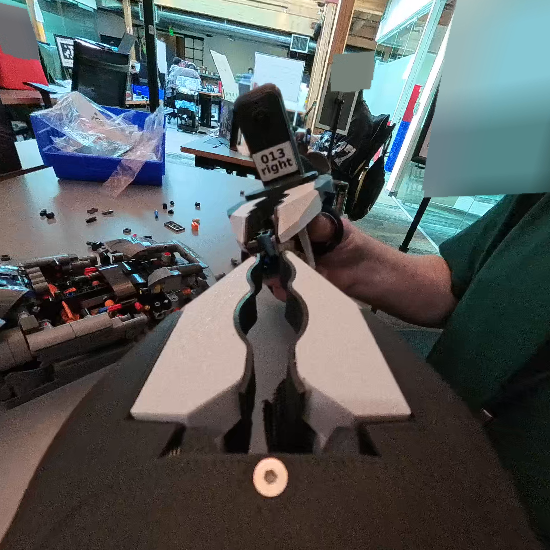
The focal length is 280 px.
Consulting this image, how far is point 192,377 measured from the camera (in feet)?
0.231

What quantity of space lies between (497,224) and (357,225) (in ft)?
9.387

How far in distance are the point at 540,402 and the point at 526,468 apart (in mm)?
47

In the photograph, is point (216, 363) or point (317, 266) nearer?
point (216, 363)

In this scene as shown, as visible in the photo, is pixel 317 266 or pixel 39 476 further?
pixel 317 266

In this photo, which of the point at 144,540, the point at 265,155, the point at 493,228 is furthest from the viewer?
the point at 493,228

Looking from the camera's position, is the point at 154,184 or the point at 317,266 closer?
the point at 317,266

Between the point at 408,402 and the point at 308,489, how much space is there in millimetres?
32

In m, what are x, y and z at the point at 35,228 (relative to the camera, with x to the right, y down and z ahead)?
(-0.325, -0.063, 0.374)

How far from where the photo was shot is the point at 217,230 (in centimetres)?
46.2

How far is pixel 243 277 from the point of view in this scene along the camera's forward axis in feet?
0.365

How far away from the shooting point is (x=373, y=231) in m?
2.948

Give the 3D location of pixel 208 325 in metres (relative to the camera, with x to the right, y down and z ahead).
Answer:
(-0.021, 0.016, 0.087)

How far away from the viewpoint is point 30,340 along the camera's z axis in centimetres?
17.6

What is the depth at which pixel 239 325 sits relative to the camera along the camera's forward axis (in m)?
0.088

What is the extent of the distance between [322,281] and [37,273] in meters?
0.227

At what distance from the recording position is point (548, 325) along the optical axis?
0.647ft

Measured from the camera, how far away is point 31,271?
0.695 ft

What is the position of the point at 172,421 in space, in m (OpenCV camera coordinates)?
(-0.023, 0.033, 0.061)

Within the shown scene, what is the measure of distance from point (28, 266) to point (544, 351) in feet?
1.352

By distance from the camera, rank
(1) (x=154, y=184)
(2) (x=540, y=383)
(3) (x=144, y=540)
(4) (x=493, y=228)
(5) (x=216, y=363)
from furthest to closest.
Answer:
(1) (x=154, y=184), (4) (x=493, y=228), (2) (x=540, y=383), (5) (x=216, y=363), (3) (x=144, y=540)

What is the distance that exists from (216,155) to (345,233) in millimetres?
1650

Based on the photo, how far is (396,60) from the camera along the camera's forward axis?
4.951 meters
